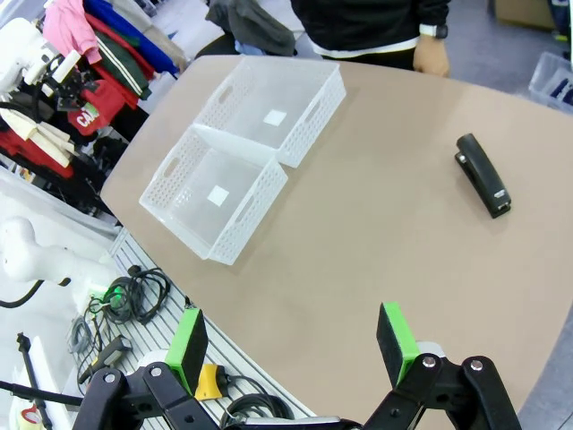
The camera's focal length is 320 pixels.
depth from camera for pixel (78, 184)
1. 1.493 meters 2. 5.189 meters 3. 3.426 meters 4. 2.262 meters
4.

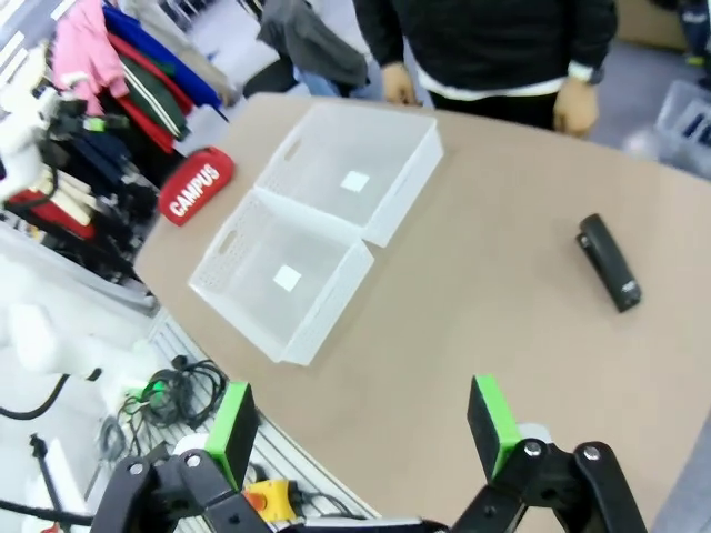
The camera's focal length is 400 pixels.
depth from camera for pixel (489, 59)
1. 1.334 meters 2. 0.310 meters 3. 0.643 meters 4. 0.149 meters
3.

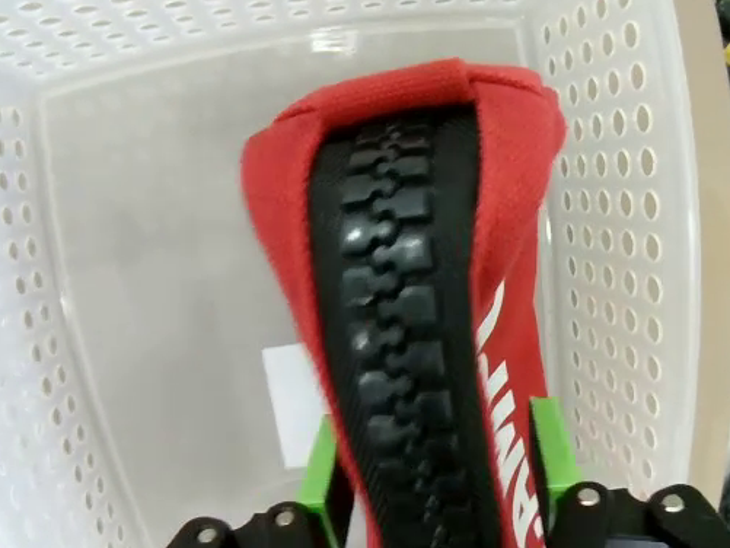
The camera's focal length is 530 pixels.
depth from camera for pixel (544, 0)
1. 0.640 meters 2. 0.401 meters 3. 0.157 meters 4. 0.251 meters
3.

